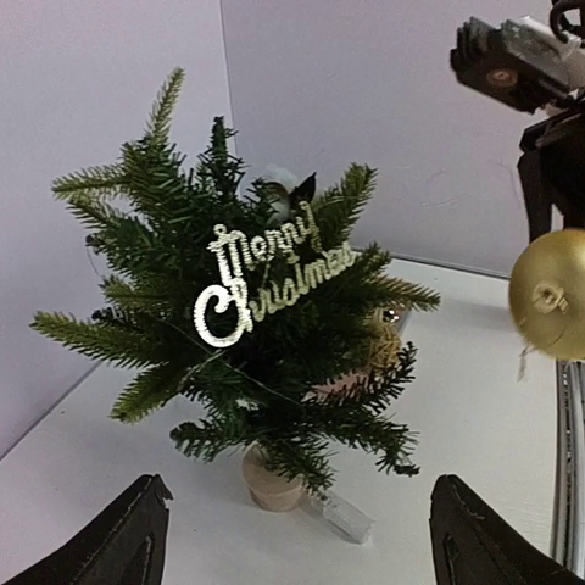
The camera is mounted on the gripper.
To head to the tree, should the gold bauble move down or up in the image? down
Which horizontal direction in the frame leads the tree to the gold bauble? right
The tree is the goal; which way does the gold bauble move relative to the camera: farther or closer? farther
